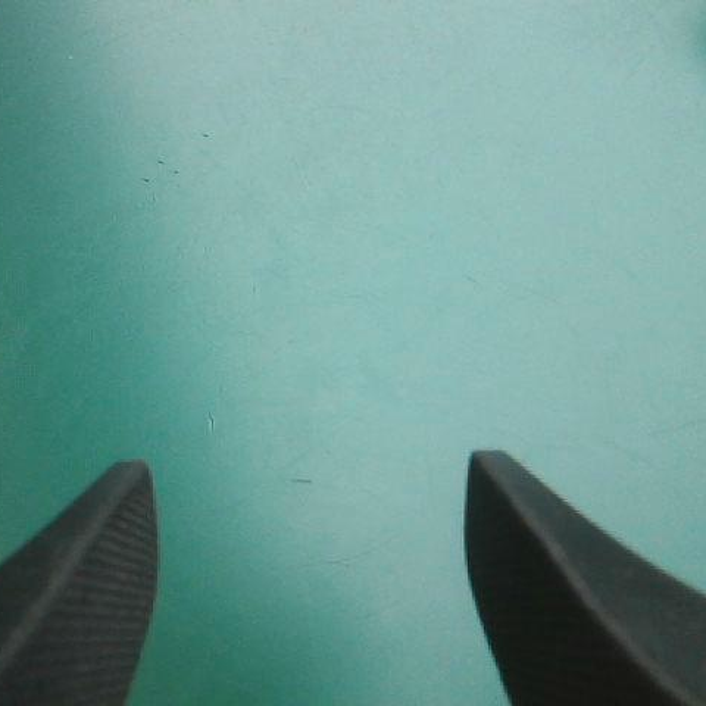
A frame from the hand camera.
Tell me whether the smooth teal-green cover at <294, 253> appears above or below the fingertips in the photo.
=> In the photo, the smooth teal-green cover at <294, 253> is above the fingertips.
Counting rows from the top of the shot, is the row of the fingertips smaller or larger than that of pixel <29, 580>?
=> The row number is smaller for the fingertips.
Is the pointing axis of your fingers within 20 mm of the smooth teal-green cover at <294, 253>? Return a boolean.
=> False
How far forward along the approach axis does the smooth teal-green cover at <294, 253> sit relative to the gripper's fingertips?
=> About 265 mm along the axis.
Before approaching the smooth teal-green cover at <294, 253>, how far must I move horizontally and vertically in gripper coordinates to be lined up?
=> Shift 3 mm left and 32 mm down.
